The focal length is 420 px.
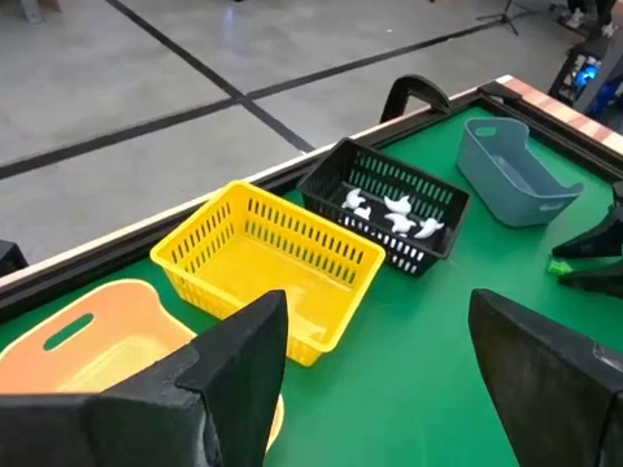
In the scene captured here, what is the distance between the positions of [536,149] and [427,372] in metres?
0.453

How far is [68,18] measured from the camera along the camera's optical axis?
2467mm

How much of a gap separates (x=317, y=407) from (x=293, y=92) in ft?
7.162

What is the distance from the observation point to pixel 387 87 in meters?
2.524

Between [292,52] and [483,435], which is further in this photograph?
[292,52]

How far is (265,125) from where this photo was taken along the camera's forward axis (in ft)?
6.719

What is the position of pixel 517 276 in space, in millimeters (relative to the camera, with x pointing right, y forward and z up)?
(221, 435, -47)

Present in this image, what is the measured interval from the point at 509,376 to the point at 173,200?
1.627 m

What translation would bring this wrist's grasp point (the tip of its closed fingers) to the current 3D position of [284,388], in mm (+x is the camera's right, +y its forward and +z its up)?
(-37, 211, -98)

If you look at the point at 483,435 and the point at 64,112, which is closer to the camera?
the point at 483,435

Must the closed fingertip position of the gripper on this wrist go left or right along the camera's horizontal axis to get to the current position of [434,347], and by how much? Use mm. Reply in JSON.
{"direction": "right", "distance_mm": 91}

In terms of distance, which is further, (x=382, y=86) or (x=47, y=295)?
(x=382, y=86)

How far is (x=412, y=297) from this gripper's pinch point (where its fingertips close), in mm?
302

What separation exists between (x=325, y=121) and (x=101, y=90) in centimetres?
106.4

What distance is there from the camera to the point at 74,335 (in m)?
0.287

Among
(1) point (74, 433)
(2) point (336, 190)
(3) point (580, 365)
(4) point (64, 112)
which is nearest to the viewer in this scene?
(1) point (74, 433)

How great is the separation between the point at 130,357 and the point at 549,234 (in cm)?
46.8

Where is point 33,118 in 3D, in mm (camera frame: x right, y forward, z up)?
(-1150, 1812, 475)

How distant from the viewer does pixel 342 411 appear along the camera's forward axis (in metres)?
0.311

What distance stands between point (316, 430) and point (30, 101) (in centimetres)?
211.6

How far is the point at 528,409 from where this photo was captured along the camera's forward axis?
7.6cm

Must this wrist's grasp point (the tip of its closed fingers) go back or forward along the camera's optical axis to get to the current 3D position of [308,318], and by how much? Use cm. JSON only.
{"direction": "forward", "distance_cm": 25.3}

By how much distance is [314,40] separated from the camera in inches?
110.53

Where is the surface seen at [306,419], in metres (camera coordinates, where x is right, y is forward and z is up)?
(-0.003, 0.304, -0.135)

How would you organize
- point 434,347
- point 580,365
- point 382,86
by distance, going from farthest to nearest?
point 382,86
point 434,347
point 580,365

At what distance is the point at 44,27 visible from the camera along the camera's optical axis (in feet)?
7.719

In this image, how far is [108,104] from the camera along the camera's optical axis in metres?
1.963
